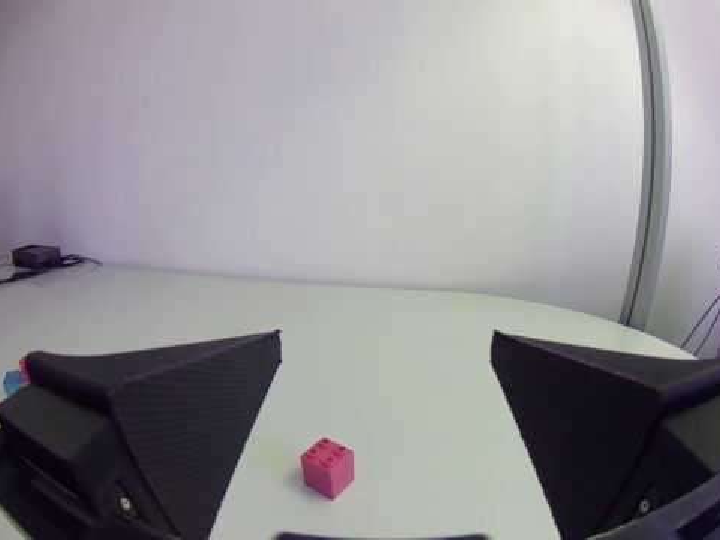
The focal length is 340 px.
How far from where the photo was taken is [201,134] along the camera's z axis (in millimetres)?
749

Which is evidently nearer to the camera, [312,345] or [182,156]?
[312,345]

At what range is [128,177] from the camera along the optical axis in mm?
795

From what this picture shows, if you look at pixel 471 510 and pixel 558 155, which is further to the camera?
pixel 558 155

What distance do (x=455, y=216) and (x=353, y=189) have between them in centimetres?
24.2

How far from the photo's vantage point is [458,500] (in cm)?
23.1

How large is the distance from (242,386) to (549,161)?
0.834 meters

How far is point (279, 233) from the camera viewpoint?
0.801 meters

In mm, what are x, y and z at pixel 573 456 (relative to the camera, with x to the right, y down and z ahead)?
(48, 44, 59)

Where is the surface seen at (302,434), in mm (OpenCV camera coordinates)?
(-61, 167, 317)

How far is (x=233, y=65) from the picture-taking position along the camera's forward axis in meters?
0.695

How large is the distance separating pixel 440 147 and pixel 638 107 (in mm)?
607

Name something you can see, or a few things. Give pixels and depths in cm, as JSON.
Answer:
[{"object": "red brick", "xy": [330, 465], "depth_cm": 23.1}]

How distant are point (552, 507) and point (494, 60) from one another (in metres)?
0.844

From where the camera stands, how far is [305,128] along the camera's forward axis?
2.392 ft

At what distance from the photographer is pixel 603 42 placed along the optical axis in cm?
58.5

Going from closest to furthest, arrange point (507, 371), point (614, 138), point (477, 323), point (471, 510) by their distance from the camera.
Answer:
1. point (507, 371)
2. point (471, 510)
3. point (477, 323)
4. point (614, 138)

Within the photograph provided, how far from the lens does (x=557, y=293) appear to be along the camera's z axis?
78.3cm
